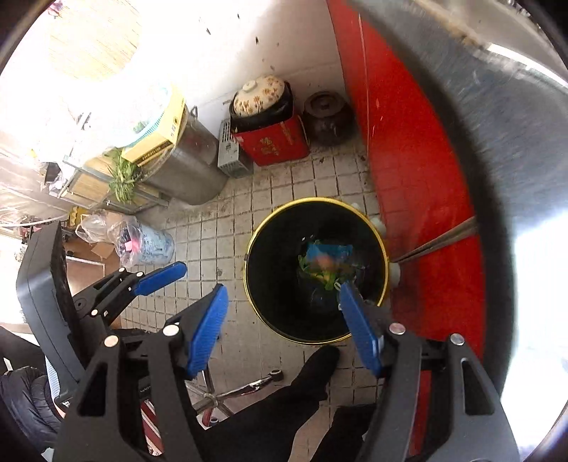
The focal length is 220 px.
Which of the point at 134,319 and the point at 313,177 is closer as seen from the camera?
the point at 313,177

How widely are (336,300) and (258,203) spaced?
0.629 metres

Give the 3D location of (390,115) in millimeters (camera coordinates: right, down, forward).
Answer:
(183, -206, 306)

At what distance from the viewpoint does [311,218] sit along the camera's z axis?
1.424 feet

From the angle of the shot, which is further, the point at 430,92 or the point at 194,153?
the point at 194,153

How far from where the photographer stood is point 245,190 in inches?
40.40

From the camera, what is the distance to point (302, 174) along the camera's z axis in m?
0.952

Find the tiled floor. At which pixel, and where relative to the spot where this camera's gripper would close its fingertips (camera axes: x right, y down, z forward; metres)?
(220, 227), offset (-0.316, -0.064, 0.900)

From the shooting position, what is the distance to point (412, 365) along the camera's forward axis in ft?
0.165

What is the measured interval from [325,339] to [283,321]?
0.093 metres

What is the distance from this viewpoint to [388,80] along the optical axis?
24.2 centimetres

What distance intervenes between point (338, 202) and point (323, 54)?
0.723 metres

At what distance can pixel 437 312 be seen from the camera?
0.218 meters

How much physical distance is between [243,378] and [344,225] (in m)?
0.851

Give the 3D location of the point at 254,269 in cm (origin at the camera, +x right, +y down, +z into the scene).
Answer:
(-5.7, 6.6, 39.2)

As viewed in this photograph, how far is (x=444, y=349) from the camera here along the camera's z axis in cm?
5.7

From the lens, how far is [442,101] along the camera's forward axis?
0.266 ft

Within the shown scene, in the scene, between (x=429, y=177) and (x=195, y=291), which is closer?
(x=429, y=177)
